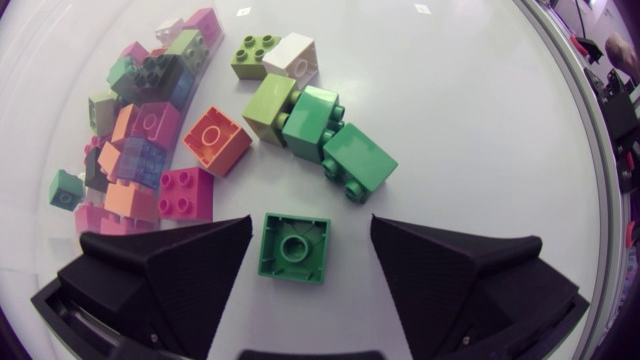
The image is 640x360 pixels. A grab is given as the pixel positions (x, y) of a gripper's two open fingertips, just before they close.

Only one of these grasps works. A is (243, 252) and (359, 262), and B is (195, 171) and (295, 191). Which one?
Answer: A

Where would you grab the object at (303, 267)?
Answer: [[252, 240], [350, 252]]

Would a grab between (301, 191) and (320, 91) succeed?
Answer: Yes

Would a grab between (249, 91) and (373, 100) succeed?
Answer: No

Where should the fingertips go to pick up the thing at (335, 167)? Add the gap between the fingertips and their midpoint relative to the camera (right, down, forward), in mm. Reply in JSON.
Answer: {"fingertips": [[291, 196], [332, 82]], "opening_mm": 80, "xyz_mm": [2, -18, 135]}

